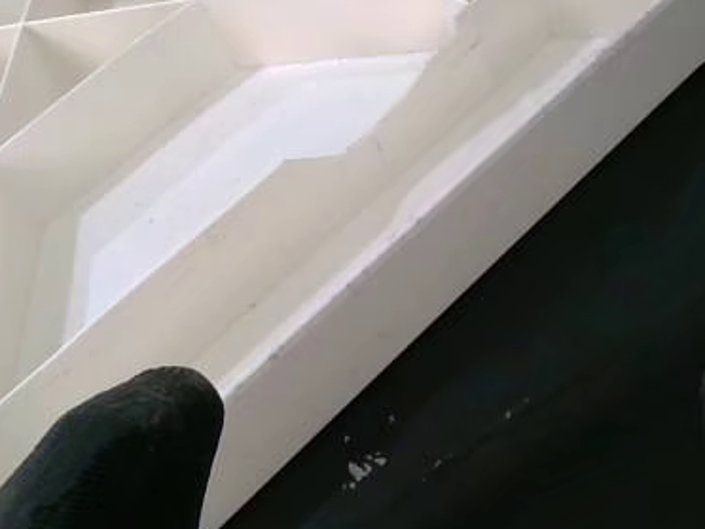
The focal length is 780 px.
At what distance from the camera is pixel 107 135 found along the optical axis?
1.007ft

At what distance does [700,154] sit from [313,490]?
0.479ft

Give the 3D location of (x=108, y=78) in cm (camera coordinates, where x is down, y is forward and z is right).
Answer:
(-7.1, 30.5, -9.3)

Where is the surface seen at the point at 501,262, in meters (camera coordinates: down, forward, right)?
(0.000, 0.221, 0.044)

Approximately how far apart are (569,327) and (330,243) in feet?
0.241

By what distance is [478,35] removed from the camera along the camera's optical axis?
0.240 meters

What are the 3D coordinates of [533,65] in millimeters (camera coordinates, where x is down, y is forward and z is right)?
(-63, 241, 58)

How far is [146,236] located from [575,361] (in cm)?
15.4

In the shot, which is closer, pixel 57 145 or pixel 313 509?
pixel 313 509

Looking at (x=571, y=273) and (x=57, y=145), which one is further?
(x=57, y=145)

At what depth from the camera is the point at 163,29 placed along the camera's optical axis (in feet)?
1.021

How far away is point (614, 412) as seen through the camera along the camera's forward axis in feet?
0.662

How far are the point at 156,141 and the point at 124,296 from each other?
11.3 centimetres

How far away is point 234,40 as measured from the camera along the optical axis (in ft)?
1.020

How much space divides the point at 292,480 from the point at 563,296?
0.294ft

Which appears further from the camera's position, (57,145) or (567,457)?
(57,145)

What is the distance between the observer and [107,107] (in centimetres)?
30.6

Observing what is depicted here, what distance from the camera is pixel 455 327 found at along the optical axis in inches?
8.43

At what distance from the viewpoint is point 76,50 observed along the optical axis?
0.347 meters

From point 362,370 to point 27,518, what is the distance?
0.476ft

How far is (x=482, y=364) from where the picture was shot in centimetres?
20.5
